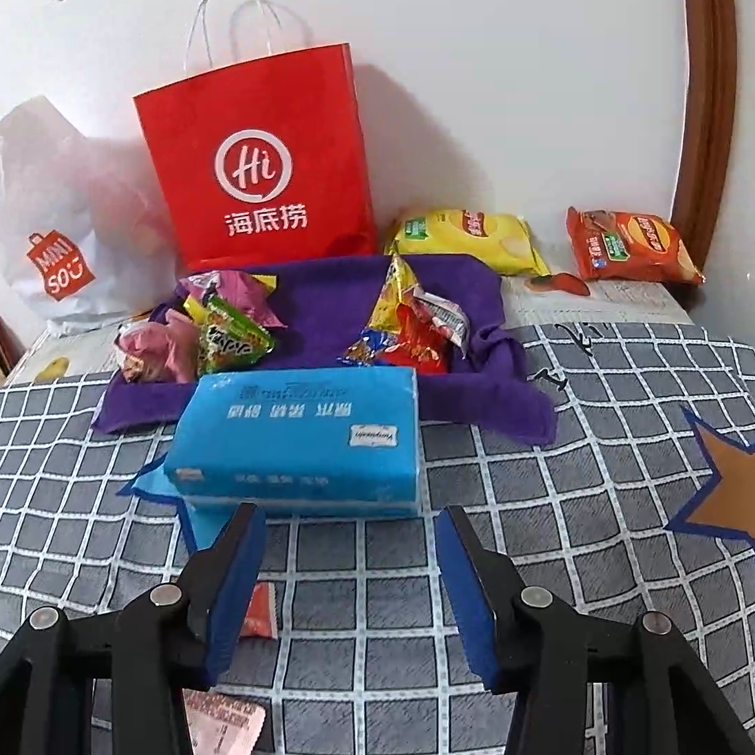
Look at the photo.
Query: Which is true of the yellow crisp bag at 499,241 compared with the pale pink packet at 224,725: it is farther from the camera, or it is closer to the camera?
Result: farther
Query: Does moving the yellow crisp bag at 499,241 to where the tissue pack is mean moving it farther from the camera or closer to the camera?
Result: closer
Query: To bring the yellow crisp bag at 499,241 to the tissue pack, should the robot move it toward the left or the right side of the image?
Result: left
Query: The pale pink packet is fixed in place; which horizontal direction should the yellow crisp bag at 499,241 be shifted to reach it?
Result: left
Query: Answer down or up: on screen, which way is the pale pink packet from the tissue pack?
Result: down
